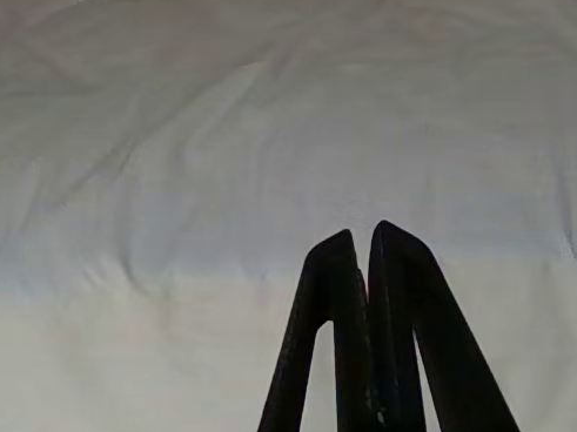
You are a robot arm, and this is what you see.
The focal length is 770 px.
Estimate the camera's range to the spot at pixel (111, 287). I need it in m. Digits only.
0.419
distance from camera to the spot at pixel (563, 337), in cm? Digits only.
39.0
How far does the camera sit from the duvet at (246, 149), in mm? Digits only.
437
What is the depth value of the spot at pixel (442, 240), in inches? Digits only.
15.3
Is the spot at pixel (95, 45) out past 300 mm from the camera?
yes
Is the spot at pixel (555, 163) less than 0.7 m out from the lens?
yes
